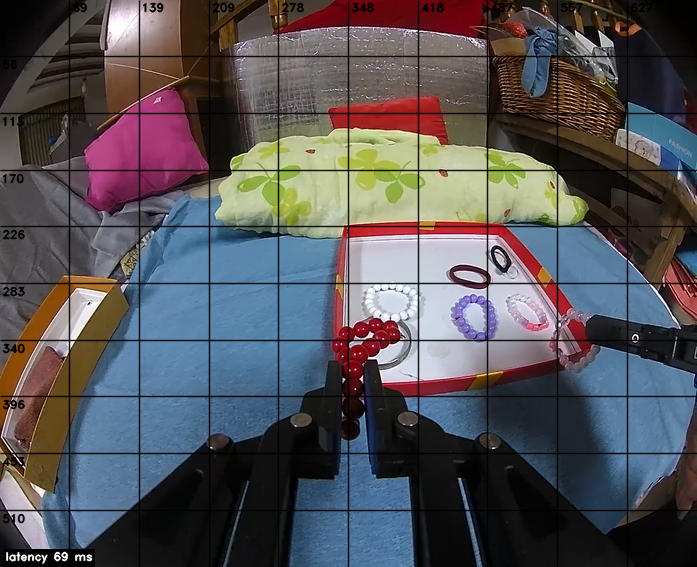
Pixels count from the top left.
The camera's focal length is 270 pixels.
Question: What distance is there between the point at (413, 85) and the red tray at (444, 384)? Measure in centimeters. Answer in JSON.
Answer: {"value_cm": 102.6}

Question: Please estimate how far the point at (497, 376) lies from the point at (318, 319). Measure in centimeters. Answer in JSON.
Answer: {"value_cm": 19.2}

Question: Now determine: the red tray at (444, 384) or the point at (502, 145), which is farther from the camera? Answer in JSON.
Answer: {"value": "point at (502, 145)"}

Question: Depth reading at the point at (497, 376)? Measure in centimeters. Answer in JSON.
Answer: {"value_cm": 19.0}

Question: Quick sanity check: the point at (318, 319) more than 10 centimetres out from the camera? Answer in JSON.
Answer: {"value": true}

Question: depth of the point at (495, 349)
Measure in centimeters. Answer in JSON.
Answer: {"value_cm": 23.4}

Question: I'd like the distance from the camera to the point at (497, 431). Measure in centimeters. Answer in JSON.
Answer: {"value_cm": 17.6}

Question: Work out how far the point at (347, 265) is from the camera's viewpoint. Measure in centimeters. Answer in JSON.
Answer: {"value_cm": 35.8}

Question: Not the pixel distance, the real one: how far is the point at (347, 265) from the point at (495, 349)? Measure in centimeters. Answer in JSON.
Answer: {"value_cm": 21.5}

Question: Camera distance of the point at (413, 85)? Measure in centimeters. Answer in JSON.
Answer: {"value_cm": 73.5}

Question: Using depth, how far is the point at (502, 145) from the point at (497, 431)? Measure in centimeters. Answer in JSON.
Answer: {"value_cm": 117.9}

